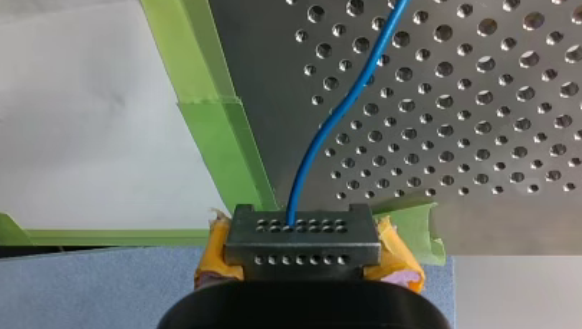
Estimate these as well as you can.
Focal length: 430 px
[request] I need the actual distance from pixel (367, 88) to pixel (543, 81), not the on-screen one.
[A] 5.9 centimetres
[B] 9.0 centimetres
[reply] [B] 9.0 centimetres
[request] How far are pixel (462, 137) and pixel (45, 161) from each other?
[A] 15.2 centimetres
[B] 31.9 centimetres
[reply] [B] 31.9 centimetres
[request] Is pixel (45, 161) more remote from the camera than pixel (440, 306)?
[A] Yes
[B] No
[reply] [B] No
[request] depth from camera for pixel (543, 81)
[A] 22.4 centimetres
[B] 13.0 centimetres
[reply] [A] 22.4 centimetres
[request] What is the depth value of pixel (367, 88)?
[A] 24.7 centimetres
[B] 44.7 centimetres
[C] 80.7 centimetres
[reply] [A] 24.7 centimetres
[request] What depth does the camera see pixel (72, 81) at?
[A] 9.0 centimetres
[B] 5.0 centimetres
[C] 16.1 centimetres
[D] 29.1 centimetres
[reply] [D] 29.1 centimetres
